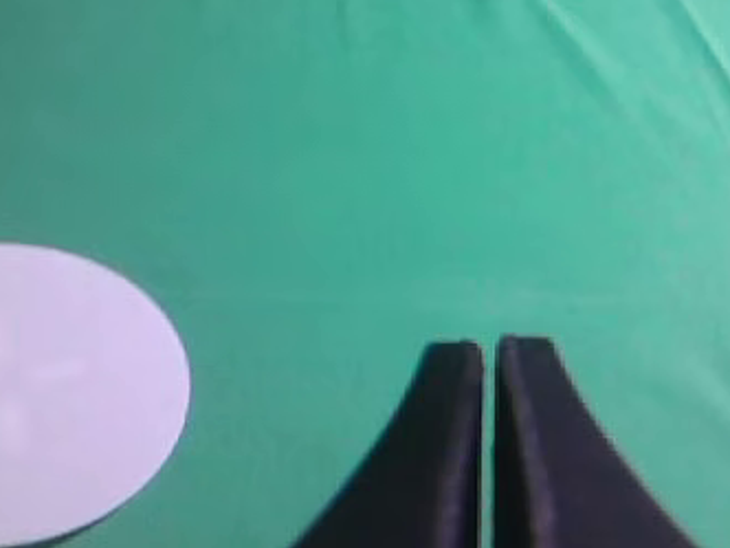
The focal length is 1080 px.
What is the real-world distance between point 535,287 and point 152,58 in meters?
0.222

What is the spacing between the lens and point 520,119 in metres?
0.543

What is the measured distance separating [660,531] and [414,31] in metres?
0.530

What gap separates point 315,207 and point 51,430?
0.150m

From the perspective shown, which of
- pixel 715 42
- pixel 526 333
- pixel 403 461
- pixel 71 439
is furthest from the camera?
pixel 715 42

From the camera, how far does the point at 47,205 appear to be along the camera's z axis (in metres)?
0.448

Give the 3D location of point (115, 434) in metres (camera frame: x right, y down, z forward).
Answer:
(-0.079, 0.051, 0.371)

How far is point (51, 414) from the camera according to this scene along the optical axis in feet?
1.217

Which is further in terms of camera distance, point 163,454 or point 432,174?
point 432,174

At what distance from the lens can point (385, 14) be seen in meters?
0.598

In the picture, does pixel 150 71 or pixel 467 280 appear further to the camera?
pixel 150 71

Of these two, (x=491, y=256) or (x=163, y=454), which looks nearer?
(x=163, y=454)

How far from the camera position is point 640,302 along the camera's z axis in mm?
456

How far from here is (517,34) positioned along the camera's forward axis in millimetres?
604

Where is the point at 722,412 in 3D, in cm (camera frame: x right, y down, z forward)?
(13.8, 5.4, 41.7)

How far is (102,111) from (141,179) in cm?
5.1

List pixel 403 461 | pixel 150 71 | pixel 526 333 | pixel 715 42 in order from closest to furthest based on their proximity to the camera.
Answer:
pixel 403 461, pixel 526 333, pixel 150 71, pixel 715 42

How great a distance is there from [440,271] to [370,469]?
362mm

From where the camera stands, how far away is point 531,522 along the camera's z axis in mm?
85

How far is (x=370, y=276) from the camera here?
0.445 meters

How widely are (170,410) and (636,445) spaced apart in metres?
0.166

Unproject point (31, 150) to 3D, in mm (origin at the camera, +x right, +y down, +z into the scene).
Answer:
(-139, -53, 471)

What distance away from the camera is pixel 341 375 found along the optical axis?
0.406m
